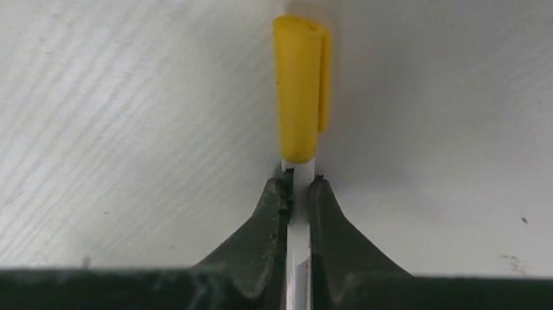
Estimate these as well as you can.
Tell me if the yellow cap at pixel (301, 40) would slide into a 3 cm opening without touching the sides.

yes

